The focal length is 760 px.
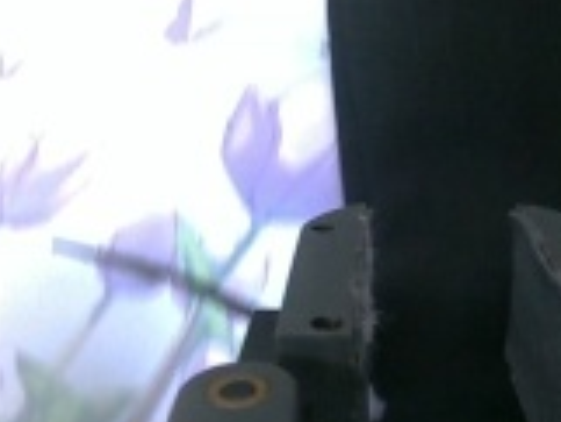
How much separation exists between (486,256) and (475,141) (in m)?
0.021

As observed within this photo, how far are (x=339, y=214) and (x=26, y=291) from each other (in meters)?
0.070

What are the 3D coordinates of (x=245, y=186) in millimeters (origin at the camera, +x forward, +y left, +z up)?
(142, 6, 4)

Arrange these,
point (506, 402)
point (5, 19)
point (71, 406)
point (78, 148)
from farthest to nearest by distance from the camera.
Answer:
point (5, 19), point (78, 148), point (71, 406), point (506, 402)

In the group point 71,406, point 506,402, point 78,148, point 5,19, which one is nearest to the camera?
point 506,402

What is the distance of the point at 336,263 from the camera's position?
89 millimetres

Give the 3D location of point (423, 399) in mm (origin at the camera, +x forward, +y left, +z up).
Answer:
(96, -19, -24)

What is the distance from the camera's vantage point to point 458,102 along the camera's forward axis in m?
0.119

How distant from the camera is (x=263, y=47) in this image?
154 mm

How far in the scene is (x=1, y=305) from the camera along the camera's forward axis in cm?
14.6

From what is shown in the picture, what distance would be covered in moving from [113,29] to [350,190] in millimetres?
76

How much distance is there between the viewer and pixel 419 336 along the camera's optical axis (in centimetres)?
9.9

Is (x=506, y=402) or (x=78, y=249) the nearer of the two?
(x=506, y=402)

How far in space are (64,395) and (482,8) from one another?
97 millimetres

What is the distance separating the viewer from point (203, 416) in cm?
6.7

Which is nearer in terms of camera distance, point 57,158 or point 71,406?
point 71,406

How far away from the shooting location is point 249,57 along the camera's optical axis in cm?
15.4

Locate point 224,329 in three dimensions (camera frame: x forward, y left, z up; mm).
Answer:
(131, 9, -20)

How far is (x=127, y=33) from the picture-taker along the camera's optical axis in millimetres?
168

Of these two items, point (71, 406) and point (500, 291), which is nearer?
point (500, 291)

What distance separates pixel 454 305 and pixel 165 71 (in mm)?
86

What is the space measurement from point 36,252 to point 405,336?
0.262 ft

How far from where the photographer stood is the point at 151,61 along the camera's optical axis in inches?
6.39
